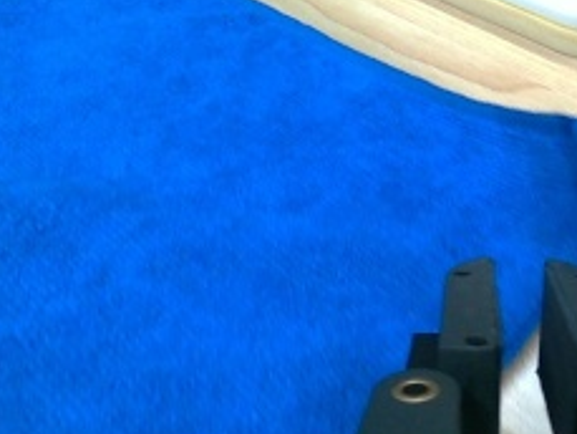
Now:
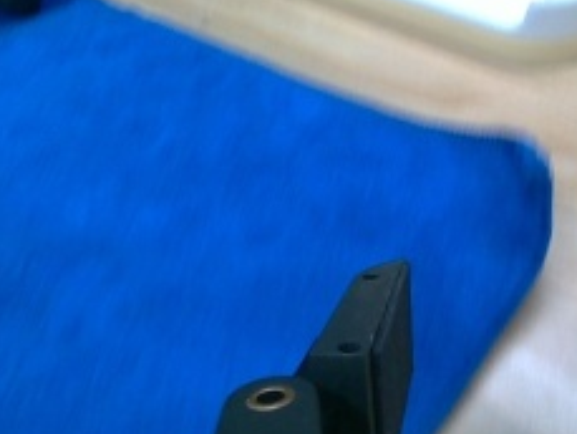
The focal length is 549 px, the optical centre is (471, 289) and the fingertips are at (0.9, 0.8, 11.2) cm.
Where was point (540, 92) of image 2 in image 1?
out of view
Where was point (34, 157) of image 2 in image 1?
[75, 103]
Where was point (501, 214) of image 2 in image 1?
[550, 207]
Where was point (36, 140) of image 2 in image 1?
[79, 86]
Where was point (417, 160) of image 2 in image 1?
[466, 142]
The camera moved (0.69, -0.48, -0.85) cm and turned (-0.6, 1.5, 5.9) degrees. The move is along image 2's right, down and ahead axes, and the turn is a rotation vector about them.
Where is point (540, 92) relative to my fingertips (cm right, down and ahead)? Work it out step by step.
In image 1: out of view, so can't triangulate
Depth ≈ 20.8 cm
Right of the camera = (x - centre x) × depth / focal length = (540 - 471) × 20.8 / 549 = 2.6 cm
Down from the camera = (y - centre y) × depth / focal length = (92 - 289) × 20.8 / 549 = -7.5 cm
From the fingertips = (right, down, depth) - fingertips = (2.6, -7.5, 20.8) - (0.9, 0.8, 11.2) = (1.7, -8.3, 9.6) cm
Is that point where the fingertips would close? no
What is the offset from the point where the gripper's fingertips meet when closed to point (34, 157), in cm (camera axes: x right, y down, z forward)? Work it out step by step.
In image 1: (75, 103)
Lens distortion: small
With the camera's turn undone = (75, 103) rotated by (0.6, -1.5, -5.9) degrees = (34, 136)
Disparity in y = 136 - 157 = -21 px
Pixels from centre = 136 - 289 = -153 px
Depth = (focal length × move down - pixels from centre × move ahead) / disparity = (549 × (-0.48) - (-153) × (-0.85)) / (-21) = (-263.52 - 130.05) / (-21) = -393.57 / (-21) = 18.7 cm
Right of the camera ≈ -15.1 cm
Down from the camera ≈ -4.6 cm
From the fingertips = (right, down, depth) - fingertips = (-15.1, -4.6, 18.7) - (0.9, 0.8, 11.2) = (-16.0, -5.4, 7.5) cm
Is that point where the fingertips would close? no
